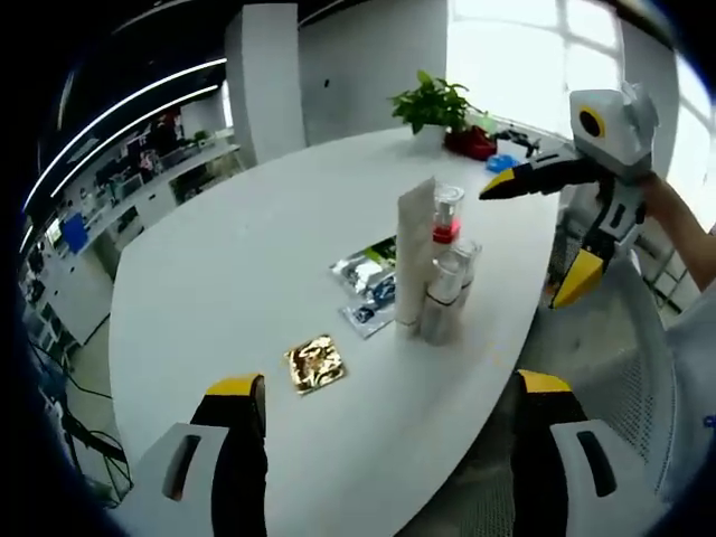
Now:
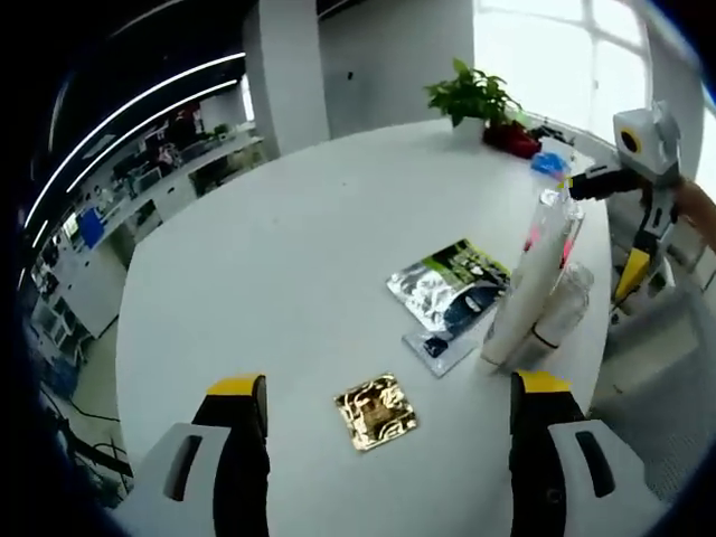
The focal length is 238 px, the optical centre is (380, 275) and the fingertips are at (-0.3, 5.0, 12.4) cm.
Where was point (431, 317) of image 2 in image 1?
[363, 293]
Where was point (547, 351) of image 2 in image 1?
[442, 309]
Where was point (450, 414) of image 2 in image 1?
[372, 366]
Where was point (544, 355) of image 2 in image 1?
[441, 312]
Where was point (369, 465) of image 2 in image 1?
[306, 406]
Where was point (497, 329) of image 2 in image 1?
[400, 294]
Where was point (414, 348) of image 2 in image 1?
[347, 316]
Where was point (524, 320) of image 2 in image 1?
[419, 285]
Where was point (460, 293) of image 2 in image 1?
[390, 275]
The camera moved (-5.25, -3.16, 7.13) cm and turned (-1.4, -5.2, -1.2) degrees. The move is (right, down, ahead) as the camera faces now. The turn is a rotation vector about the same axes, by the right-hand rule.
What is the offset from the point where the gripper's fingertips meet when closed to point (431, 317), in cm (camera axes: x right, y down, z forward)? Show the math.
Same point in image 1: (363, 293)
Lens distortion: small
Corrected for the turn = (363, 293) rotated by (1.4, 5.2, 1.2) degrees = (384, 287)
Parallax in x = 384 − 431 = -47 px
Pixels from centre = 384 − 380 = 4 px
Depth = (focal length × move right − pixels from centre × move ahead) ÷ parallax = (238 × (-5.25) − 4 × 7.13) ÷ (-47) = (-1249.5 − 28.52) ÷ (-47) = -1278.02 ÷ (-47) = 27.2 cm
Right of the camera = (x − centre x) × depth ÷ focal length = (431 − 380) × 27.2 ÷ 238 = 5.8 cm
Down from the camera = (y − centre y) × depth ÷ focal length = (317 − 275) × 27.2 ÷ 238 = 4.8 cm
Offset = (right, down, depth) − fingertips = (5.8, 4.8, 27.2) − (-0.3, 5.0, 12.4) = (6.1, -0.2, 14.8) cm
Would the fingertips close on that exact spot? no
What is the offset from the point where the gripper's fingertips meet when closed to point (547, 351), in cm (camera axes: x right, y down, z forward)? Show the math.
Same point in image 1: (442, 309)
Lens distortion: too large to triangulate
Estimated depth ≈ 14.7 cm
Right of the camera ≈ 13.3 cm
Down from the camera ≈ 6.0 cm
Offset = (right, down, depth) − fingertips = (13.3, 6.0, 14.7) − (-0.3, 5.0, 12.4) = (13.6, 1.0, 2.3) cm
Would the fingertips close on that exact spot? no
